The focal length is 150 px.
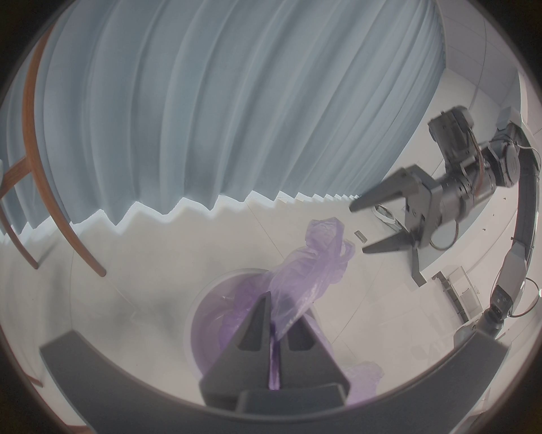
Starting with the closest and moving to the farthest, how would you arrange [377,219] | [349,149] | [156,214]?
[156,214] → [349,149] → [377,219]

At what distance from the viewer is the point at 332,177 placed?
3.684ft

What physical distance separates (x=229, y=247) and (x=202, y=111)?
20.13 inches

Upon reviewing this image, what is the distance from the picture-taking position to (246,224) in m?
0.694

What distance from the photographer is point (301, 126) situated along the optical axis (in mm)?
618

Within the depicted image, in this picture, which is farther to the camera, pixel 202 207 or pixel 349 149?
pixel 349 149

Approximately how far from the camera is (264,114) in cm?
48.6

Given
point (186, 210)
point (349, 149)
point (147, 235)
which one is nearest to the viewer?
point (147, 235)

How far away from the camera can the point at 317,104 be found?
54.4 centimetres

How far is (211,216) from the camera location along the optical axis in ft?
2.100

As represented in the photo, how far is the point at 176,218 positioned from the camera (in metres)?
0.548

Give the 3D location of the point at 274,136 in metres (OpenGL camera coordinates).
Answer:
(0.016, 0.397, -0.664)

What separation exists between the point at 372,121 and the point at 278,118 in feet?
2.893

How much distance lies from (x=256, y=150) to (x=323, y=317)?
2.384 feet

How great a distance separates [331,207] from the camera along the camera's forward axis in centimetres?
124.8

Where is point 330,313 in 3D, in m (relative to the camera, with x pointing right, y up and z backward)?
(0.243, -0.392, -0.506)

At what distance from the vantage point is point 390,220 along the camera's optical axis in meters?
1.626

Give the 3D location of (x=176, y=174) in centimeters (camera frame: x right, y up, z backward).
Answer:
(-36.0, 16.5, -48.7)

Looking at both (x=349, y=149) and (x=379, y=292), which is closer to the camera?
(x=379, y=292)

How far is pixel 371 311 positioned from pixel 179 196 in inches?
42.03

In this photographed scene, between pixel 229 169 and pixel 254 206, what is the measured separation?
0.258 meters

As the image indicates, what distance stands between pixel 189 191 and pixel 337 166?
102.1 centimetres
